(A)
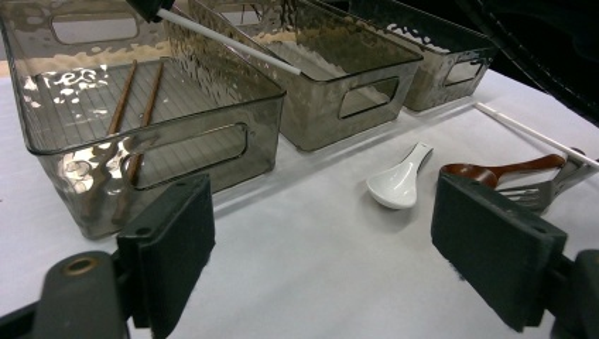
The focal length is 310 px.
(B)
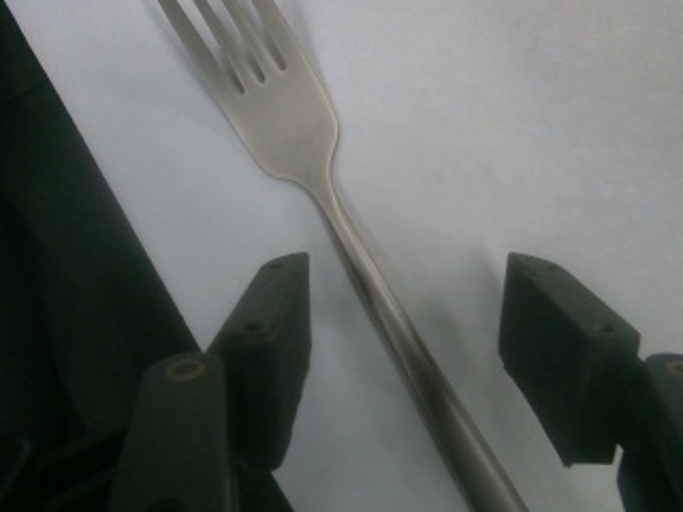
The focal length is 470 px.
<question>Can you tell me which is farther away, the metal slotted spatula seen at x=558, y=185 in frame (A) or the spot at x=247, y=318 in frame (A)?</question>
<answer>the metal slotted spatula seen at x=558, y=185 in frame (A)</answer>
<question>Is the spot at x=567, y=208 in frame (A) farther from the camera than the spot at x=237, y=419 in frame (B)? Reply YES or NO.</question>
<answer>YES</answer>
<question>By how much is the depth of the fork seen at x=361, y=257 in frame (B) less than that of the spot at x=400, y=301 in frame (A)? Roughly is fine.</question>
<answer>77 mm</answer>
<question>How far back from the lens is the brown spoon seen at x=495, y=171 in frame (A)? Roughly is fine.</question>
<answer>293 mm</answer>
